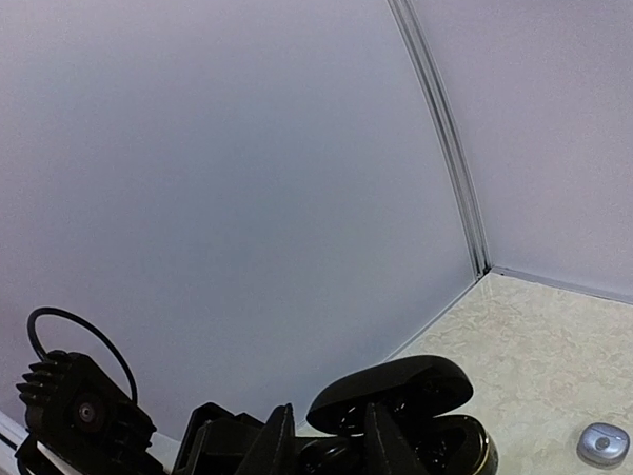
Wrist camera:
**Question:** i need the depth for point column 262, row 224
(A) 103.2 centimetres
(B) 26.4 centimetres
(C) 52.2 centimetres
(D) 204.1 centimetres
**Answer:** C

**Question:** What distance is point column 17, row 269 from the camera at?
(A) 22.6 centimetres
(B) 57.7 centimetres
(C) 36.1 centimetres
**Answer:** C

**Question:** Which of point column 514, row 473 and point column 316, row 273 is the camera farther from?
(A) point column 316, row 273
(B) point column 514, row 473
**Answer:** A

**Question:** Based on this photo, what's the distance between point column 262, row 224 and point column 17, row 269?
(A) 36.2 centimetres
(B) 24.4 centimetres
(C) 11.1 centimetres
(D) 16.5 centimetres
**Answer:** A

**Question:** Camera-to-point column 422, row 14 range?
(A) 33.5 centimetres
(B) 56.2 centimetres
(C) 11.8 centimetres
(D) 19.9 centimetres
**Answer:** B

